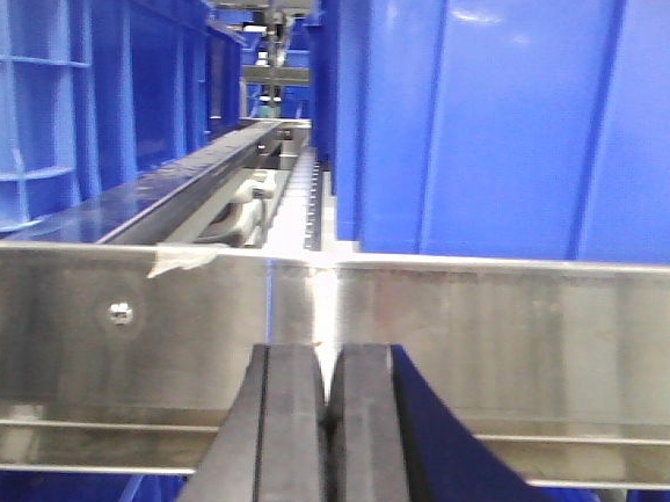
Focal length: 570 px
Operator: How far away from the viewer does the point at column 24, row 124 sit?
Robot: 26.8cm
Operator: What is the distance between the camera and the point at column 412, row 431?
Robot: 8.6cm
Operator: Find the depth of the point at column 547, row 468.
Robot: 23.4cm
Operator: Does the point at column 67, row 38 sit beyond the 60cm mark from the camera?
Robot: No
Operator: which one closer to camera, the point at column 641, row 273 or the point at column 39, row 216?
Robot: The point at column 641, row 273
Operator: What depth does the camera see the point at column 601, row 232 at?
Robot: 24.6cm
